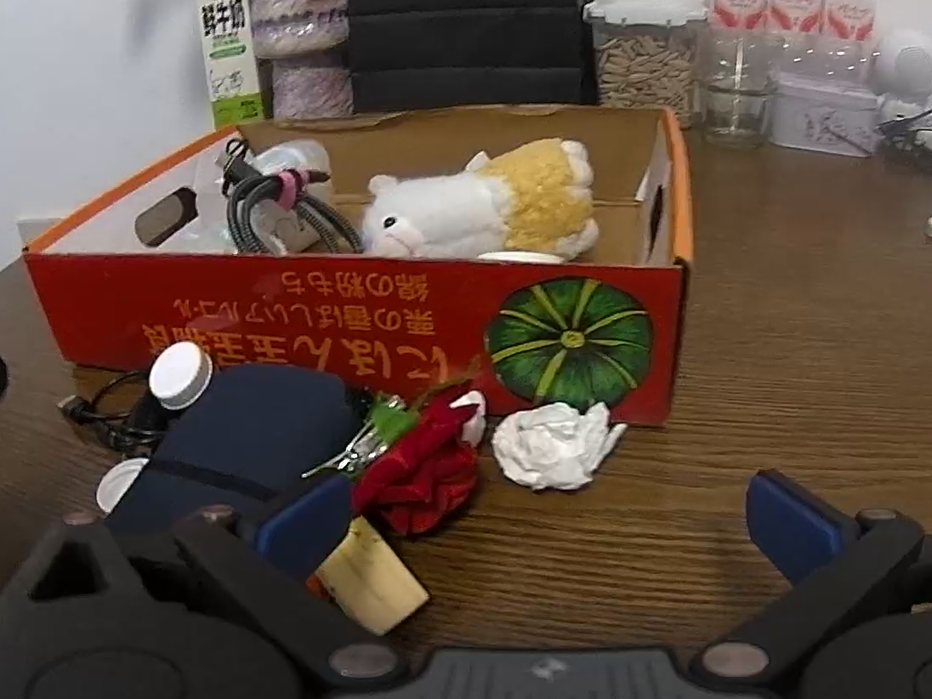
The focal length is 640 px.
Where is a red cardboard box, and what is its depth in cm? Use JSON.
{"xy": [348, 332], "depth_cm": 23.5}
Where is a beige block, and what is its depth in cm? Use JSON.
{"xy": [373, 588], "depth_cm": 16.0}
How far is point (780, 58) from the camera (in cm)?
57.3
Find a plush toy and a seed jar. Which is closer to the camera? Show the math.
Plush toy: at (492, 209), depth: about 29.7 cm
Seed jar: at (645, 60), depth: about 58.1 cm
Comparison: 29.7 < 58.1
Closer: plush toy
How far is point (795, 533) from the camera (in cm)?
10.9
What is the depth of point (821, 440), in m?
0.23
